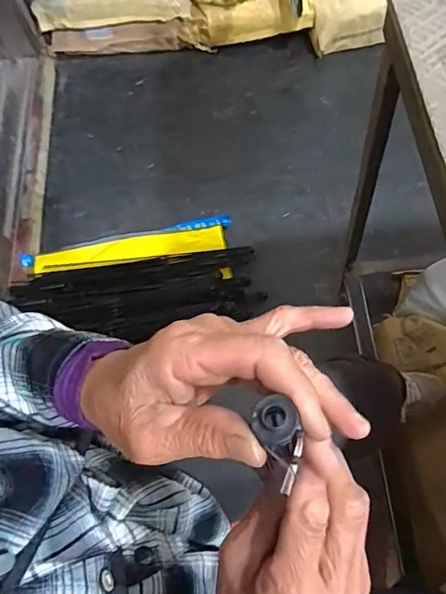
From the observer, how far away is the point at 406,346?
3.280ft

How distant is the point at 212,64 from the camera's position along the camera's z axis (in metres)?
1.633

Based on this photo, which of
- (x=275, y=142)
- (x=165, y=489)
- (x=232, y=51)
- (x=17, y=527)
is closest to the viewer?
(x=17, y=527)

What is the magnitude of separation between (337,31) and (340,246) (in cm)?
85.7

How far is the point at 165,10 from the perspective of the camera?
1551 millimetres

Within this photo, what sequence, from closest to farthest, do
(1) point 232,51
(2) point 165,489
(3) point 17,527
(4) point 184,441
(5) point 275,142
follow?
(4) point 184,441 < (3) point 17,527 < (2) point 165,489 < (5) point 275,142 < (1) point 232,51

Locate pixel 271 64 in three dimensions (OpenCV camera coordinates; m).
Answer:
(0.185, -0.826, 1.609)

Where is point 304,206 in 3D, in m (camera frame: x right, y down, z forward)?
(0.250, -0.269, 1.320)

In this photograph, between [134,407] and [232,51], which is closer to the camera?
[134,407]

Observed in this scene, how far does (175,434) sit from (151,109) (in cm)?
159.4

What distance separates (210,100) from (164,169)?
32.6 centimetres

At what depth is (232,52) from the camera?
1653 millimetres

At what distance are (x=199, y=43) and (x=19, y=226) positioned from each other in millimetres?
887

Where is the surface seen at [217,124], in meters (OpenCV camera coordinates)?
(-0.006, -0.572, 1.534)

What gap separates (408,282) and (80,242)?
920mm

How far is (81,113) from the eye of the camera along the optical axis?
1.608 m

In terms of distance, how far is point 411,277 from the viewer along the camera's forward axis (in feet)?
3.833

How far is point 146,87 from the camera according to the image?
5.504 ft

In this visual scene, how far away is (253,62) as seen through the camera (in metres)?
1.623

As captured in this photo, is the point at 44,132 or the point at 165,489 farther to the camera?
the point at 44,132

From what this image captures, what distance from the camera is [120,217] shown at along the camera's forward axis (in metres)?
1.415

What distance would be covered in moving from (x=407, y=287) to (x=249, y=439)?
43.49 inches
